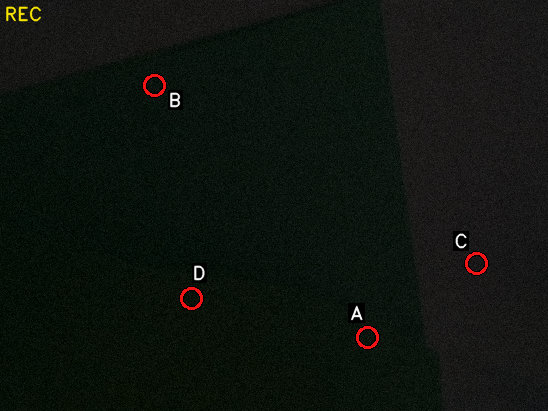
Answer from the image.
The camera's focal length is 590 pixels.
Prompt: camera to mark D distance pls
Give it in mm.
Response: 68

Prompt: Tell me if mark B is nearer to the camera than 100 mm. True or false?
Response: True.

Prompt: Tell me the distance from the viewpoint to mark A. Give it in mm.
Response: 89

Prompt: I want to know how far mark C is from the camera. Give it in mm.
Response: 111

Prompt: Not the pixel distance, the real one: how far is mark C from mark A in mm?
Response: 35

